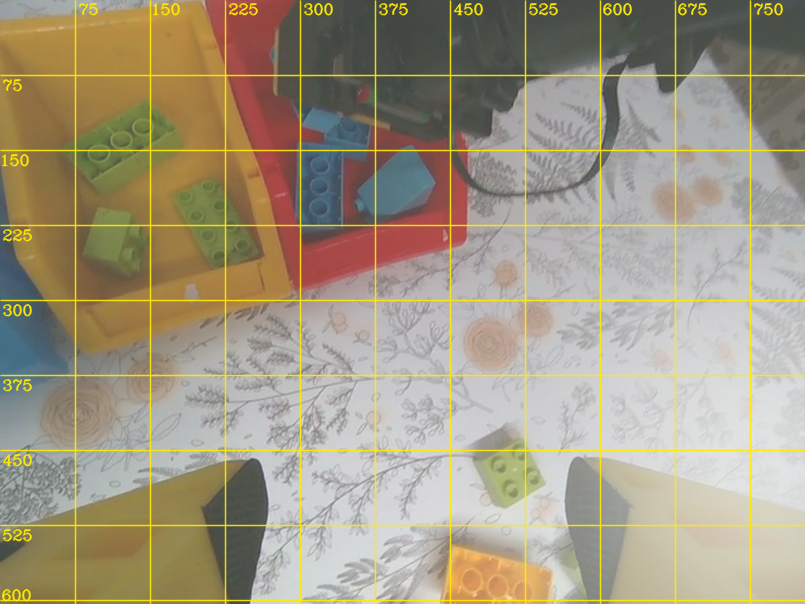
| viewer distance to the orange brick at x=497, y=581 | 0.287 m |
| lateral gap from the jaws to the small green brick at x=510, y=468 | 0.062 m right |
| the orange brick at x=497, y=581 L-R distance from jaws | 0.051 m right |
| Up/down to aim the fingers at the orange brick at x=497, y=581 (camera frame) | down |
